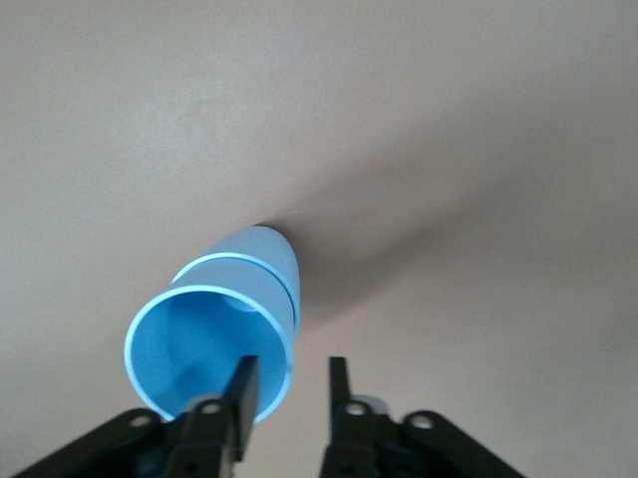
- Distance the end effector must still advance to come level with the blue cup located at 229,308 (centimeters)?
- approximately 11.2 cm
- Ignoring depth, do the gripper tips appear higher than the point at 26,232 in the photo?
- no
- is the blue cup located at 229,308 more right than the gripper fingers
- no
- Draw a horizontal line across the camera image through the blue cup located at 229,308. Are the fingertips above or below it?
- below
